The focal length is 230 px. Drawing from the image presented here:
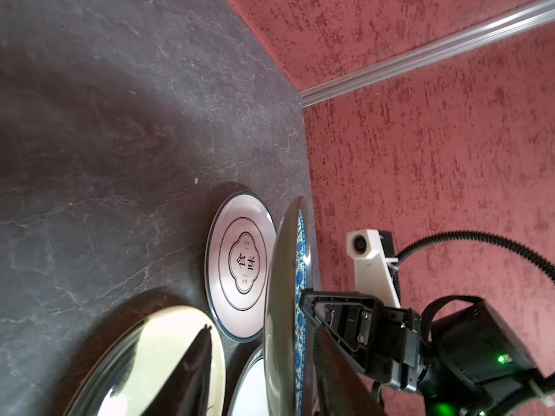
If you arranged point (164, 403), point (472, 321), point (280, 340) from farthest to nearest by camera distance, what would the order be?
point (472, 321)
point (280, 340)
point (164, 403)

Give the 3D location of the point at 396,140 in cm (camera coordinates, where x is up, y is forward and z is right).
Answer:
(17.0, 65.6, 32.1)

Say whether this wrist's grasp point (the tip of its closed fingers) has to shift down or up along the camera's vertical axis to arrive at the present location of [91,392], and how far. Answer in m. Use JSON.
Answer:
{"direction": "down", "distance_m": 0.058}

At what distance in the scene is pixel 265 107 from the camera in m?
0.457

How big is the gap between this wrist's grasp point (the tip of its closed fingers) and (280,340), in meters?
0.011

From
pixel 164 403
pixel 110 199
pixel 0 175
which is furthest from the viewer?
pixel 110 199

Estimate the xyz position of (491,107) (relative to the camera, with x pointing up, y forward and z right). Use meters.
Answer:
(0.219, 0.577, 0.496)

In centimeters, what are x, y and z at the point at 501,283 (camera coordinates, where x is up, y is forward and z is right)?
(-16.0, 56.7, 50.9)

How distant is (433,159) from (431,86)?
17.6 cm

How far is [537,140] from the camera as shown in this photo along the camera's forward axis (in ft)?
1.788

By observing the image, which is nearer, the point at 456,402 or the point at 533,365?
the point at 533,365

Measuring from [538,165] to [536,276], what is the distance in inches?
8.88

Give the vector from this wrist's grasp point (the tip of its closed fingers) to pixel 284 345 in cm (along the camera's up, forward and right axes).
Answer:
(-0.4, 0.6, 0.9)

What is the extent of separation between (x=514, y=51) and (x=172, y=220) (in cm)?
79.6

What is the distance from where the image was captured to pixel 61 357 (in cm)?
13.9

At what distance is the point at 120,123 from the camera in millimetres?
190

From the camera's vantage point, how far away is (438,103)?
0.617m

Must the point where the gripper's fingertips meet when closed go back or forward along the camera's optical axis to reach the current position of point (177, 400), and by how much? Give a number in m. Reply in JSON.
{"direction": "back", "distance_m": 0.034}

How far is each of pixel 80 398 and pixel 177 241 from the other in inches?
4.88

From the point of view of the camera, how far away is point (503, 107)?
22.35 inches

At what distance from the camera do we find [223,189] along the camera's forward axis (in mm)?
310

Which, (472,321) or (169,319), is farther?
(472,321)

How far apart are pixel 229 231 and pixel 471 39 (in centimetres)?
70.7

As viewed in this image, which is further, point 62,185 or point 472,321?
point 472,321

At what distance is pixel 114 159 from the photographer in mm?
182

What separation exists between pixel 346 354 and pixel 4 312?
0.244 m

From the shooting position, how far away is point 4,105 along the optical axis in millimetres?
127
